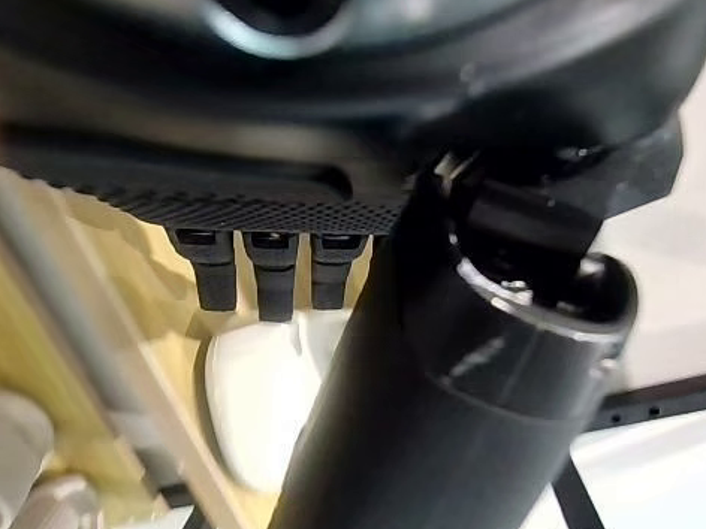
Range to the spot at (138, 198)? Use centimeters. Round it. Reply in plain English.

The camera is separated from the spot at (138, 198) by 7 cm.

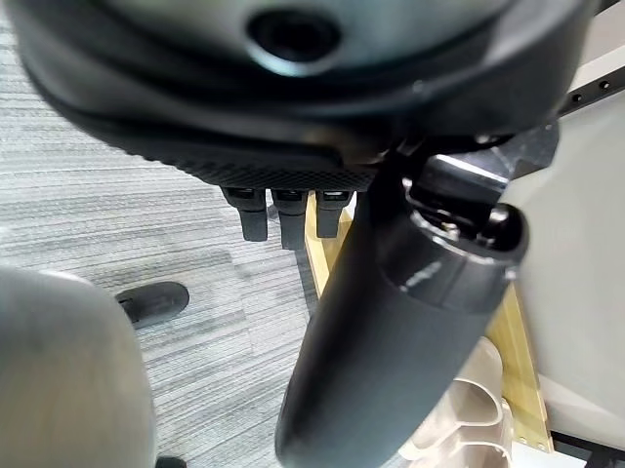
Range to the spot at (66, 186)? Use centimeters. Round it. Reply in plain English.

The camera is separated from the spot at (66, 186) by 48 cm.

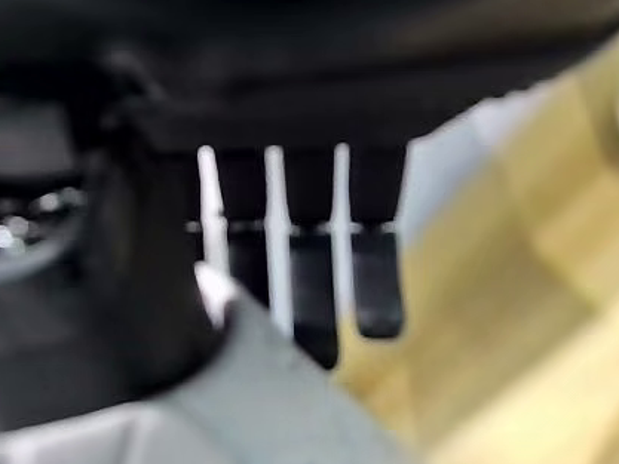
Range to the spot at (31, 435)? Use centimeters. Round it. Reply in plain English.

The camera is separated from the spot at (31, 435) by 6 cm.

